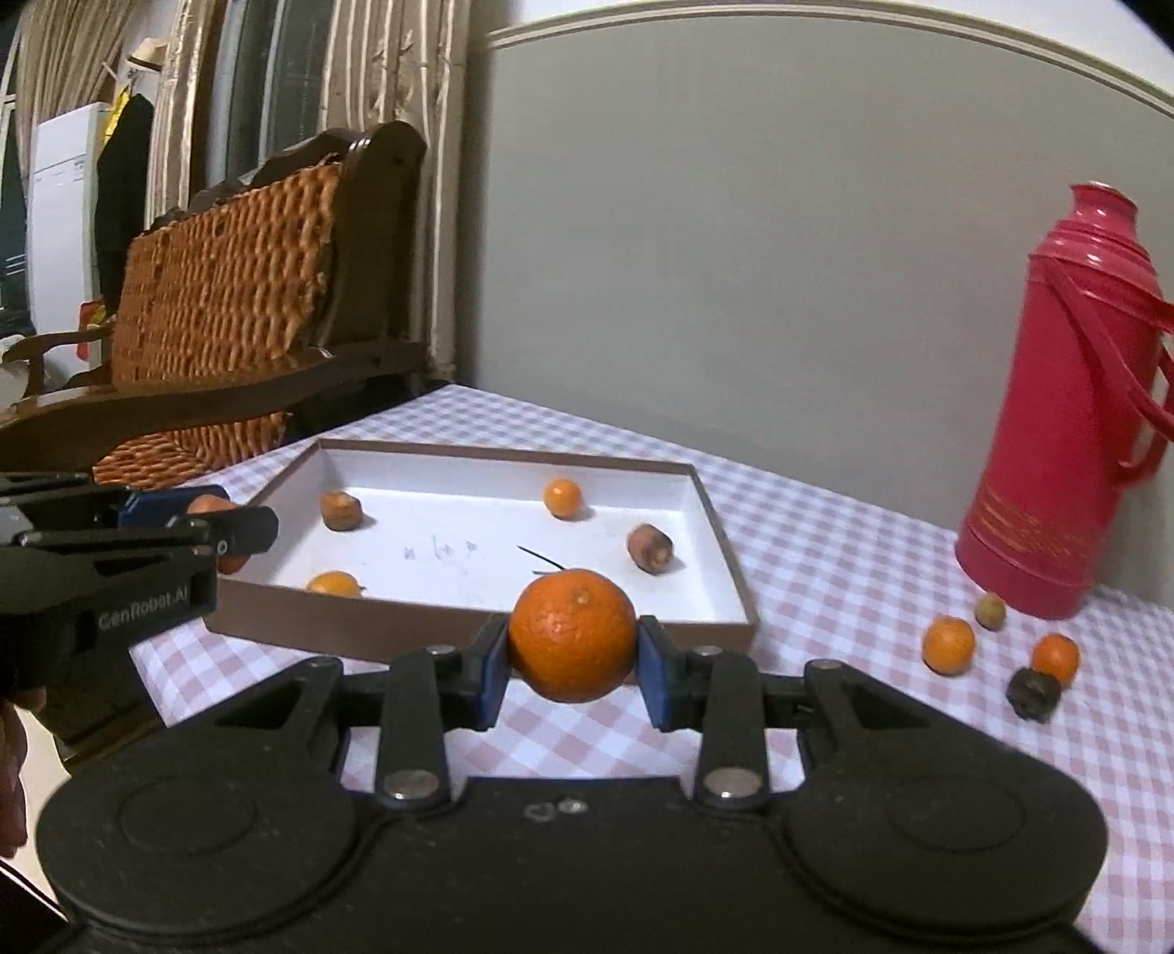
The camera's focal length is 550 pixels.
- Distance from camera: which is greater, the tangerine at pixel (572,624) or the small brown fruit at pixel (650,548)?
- The small brown fruit is farther.
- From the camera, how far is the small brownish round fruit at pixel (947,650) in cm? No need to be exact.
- Around 28 centimetres.
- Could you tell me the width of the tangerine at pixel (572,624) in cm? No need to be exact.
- Close to 3 centimetres.
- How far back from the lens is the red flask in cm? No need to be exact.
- The depth is 35 centimetres.
